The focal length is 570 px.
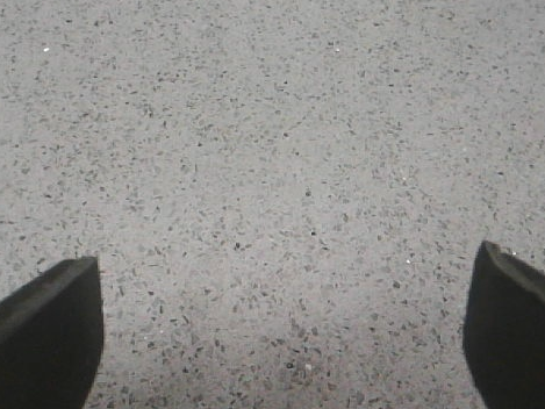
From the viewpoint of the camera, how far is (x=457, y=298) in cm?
24.3

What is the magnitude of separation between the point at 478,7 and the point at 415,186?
136 mm

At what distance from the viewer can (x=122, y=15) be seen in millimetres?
300

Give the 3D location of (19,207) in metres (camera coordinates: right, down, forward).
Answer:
(-0.106, 0.001, 0.244)

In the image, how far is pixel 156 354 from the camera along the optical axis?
22.2cm

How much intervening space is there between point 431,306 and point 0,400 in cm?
19.1

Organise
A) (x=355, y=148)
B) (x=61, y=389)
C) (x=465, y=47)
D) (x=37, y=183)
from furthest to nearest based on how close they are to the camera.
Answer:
(x=465, y=47) > (x=355, y=148) > (x=37, y=183) > (x=61, y=389)

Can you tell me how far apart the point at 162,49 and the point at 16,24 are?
74 mm

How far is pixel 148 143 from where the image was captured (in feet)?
0.867

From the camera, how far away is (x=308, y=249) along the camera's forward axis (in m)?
0.247

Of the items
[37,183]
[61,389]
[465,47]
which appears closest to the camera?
[61,389]

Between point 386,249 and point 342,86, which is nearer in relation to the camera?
point 386,249

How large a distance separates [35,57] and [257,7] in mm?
119

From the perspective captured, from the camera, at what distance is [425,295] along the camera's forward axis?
24.2cm

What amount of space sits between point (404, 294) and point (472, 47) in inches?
6.11

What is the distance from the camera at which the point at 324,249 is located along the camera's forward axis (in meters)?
0.248

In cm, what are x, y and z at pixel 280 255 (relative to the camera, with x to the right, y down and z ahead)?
(0.3, 2.1, 24.5)

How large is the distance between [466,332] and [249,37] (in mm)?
225

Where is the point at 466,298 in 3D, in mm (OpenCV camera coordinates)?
(82, 39, 243)

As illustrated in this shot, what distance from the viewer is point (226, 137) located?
27.0 centimetres

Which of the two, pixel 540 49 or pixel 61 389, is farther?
pixel 540 49

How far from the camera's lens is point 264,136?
272 mm

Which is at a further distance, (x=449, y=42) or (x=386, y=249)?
(x=449, y=42)
